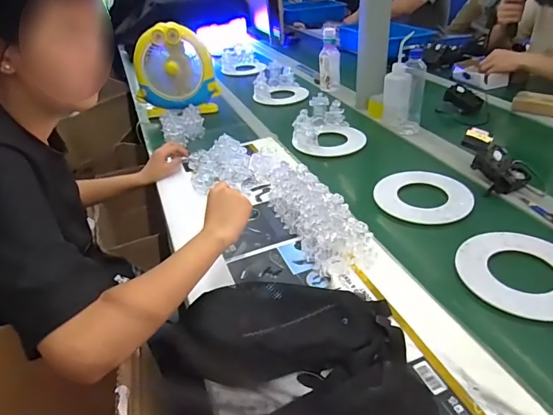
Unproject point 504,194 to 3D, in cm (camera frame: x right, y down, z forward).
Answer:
(46.8, -2.6, 81.0)

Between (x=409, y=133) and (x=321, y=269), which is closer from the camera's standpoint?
(x=321, y=269)

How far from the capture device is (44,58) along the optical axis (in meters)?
0.505

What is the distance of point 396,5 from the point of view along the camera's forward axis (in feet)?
6.544

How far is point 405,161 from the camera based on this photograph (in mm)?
985

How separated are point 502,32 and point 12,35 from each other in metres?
1.527

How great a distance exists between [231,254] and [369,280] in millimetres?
245

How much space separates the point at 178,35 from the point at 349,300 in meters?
0.995

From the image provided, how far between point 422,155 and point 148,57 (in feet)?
2.794

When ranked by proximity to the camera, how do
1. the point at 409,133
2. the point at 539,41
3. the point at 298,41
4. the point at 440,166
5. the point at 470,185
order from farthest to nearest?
the point at 298,41 > the point at 539,41 > the point at 409,133 > the point at 440,166 > the point at 470,185

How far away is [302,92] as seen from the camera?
1441 millimetres

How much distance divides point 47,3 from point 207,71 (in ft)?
2.679

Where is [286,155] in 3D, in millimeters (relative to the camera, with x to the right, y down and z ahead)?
(26, -126, 986)

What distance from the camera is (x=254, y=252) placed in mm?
717

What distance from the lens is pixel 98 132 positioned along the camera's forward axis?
78.07 inches

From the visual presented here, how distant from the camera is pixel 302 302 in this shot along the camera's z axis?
1.829 ft

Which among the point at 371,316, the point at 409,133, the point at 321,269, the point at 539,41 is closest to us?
the point at 371,316

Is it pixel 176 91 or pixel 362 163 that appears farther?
pixel 176 91

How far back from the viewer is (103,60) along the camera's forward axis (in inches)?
23.51

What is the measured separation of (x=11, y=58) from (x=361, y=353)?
1.831ft

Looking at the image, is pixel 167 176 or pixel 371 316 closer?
pixel 371 316

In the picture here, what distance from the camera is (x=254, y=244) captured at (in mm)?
733

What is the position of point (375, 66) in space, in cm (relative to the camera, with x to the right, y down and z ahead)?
(29.3, -41.6, 117.7)
